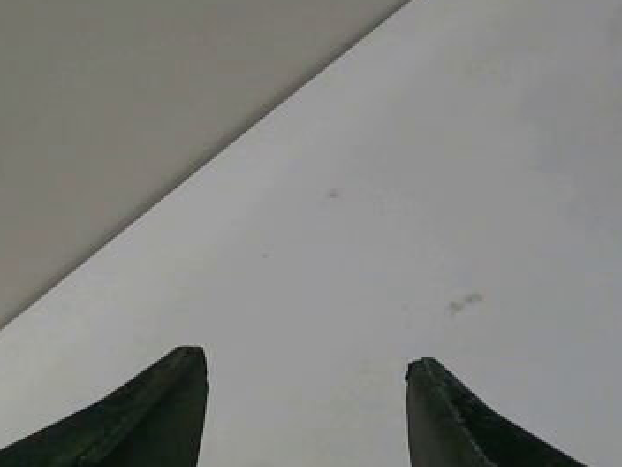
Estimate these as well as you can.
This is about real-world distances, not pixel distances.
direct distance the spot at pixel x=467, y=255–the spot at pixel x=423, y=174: 10.2 centimeters.
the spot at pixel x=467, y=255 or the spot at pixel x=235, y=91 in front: The spot at pixel x=467, y=255.
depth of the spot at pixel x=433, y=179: 58.4 centimeters.
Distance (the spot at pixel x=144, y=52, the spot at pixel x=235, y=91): 10.7 centimeters.
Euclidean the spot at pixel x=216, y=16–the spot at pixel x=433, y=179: 23.8 centimeters.
